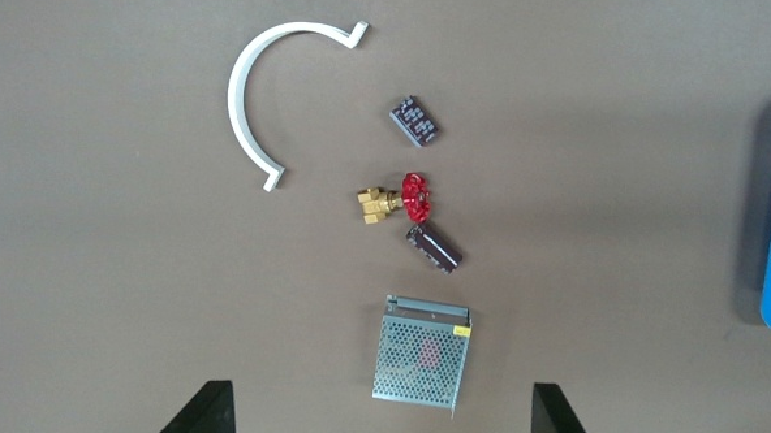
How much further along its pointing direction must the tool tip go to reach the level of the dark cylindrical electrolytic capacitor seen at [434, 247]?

384 millimeters

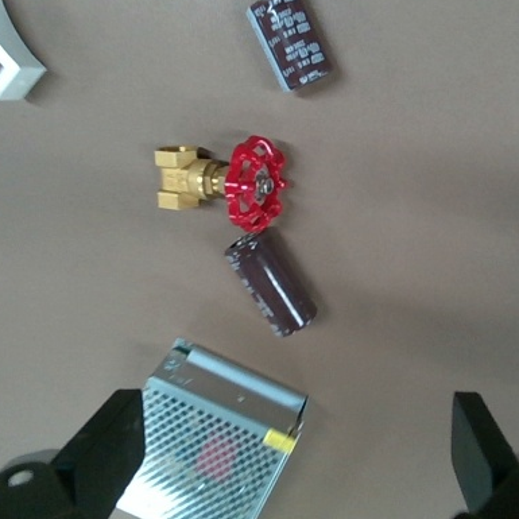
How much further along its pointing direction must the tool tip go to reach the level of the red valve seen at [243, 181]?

113 millimeters

